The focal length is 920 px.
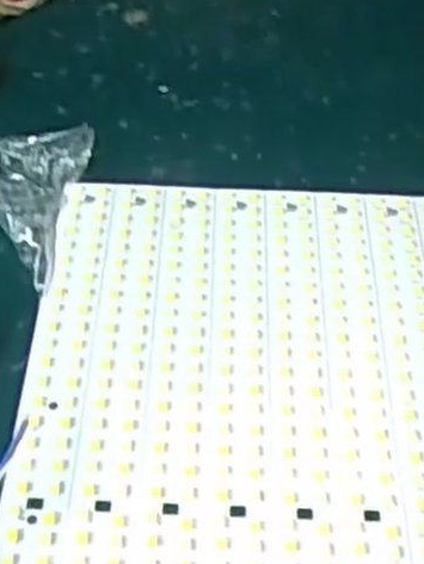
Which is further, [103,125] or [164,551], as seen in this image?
[103,125]

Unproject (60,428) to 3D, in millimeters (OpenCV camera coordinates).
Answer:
(-43, 42, 269)

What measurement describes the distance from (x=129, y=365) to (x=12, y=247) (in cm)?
6.0

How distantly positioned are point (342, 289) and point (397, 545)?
87 mm

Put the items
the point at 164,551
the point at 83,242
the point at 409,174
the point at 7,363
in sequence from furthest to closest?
the point at 409,174
the point at 83,242
the point at 7,363
the point at 164,551

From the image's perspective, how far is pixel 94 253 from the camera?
312mm

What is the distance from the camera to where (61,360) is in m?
0.283

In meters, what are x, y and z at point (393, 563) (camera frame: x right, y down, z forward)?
(0.047, 0.073, 0.246)

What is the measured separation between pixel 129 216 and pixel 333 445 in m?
0.109

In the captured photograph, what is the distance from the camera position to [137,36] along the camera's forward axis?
40.0 centimetres

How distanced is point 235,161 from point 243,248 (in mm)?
48

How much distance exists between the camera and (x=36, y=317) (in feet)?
0.964

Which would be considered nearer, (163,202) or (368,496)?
(368,496)

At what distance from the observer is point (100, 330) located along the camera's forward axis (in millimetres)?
291

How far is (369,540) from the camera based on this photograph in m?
0.250

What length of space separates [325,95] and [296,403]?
0.155 metres

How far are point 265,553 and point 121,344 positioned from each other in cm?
7.9

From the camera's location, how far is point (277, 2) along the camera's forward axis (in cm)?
42.1

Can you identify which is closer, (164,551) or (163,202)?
(164,551)

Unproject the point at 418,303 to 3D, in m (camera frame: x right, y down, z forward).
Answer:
(0.068, 0.007, 0.301)

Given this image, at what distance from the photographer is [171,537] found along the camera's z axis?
9.79 inches

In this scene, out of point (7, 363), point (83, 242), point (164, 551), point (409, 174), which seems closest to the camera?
point (164, 551)

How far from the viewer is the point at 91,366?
0.282m
